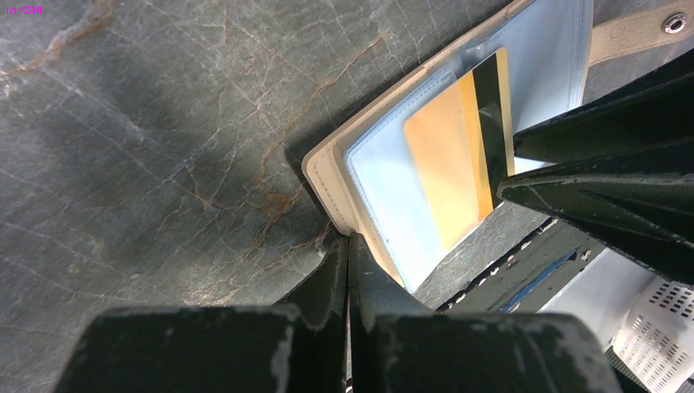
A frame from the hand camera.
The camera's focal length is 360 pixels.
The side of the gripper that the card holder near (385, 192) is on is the right.
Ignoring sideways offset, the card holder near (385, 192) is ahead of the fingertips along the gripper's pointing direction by 0.3 in.
